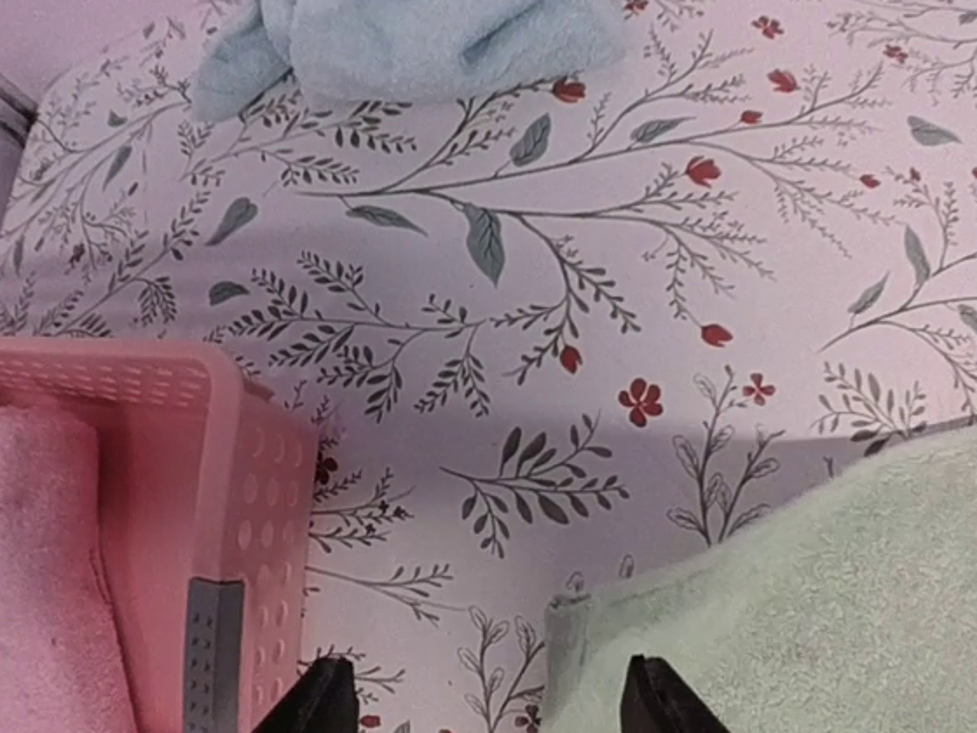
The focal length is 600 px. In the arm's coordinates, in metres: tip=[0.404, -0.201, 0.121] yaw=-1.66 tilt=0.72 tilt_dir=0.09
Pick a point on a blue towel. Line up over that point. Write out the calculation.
Blue towel: at (407, 37)
Going straight down, the gripper lands at: (538, 612)
Error right in the picture ~ -0.044 m
Error up in the picture ~ 0.221 m
Picture right, in the arm's axes = (cos(yaw), sin(yaw)) = (cos(-1.66), sin(-1.66)) = (-0.089, -0.996)
Picture up, in the arm's axes = (-sin(yaw), cos(yaw)) = (0.996, -0.089)
Move = error right * picture right + error up * picture up = -0.044 * (-0.089, -0.996) + 0.221 * (0.996, -0.089) = (0.224, 0.024) m
Target = tip + move = (0.404, -0.201) + (0.224, 0.024) = (0.628, -0.177) m
Distance to move = sqrt(0.224**2 + 0.024**2) = 0.225 m
Lined up before moving (within 0.02 m)? 0.225 >= 0.02, so no
